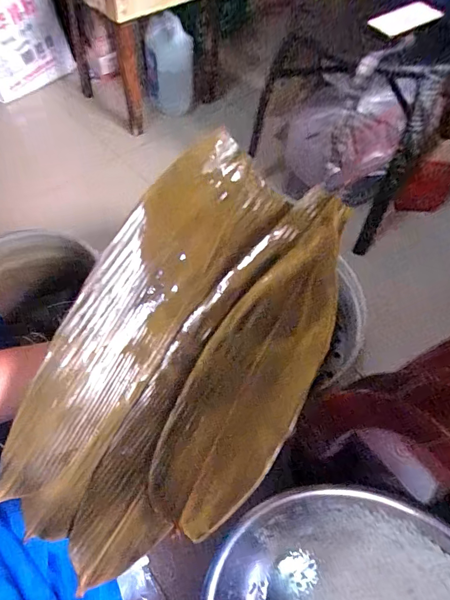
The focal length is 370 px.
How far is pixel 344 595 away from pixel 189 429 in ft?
1.605

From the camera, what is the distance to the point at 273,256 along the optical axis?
1.199 ft

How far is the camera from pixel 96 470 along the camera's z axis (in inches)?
11.32

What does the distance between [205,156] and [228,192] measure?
37 millimetres

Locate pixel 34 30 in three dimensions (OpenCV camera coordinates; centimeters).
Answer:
(-71.6, -96.0, 148.8)

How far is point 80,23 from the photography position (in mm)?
1391

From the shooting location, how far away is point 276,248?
1.207 ft

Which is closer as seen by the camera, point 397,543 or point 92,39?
point 397,543

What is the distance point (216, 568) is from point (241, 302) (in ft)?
1.422

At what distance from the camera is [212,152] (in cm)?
36.2

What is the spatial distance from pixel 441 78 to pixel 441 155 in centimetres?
27.4

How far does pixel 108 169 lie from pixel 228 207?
1322 millimetres

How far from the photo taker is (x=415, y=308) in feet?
3.569

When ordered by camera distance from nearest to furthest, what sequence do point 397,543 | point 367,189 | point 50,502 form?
point 50,502
point 397,543
point 367,189

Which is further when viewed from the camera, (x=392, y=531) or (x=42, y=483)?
(x=392, y=531)

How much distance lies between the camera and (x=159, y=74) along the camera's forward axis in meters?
1.372

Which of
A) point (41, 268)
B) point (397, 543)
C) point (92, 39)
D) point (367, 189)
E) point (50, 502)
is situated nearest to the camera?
point (50, 502)

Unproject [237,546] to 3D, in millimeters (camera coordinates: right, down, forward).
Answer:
(21, 396, 542)

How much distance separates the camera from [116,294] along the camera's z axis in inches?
12.47

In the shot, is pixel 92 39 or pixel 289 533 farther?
pixel 92 39

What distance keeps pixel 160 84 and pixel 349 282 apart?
111.8 centimetres

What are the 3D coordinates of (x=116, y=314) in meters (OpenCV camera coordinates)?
(-0.097, 0.015, 0.318)

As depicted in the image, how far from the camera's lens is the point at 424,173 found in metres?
1.110
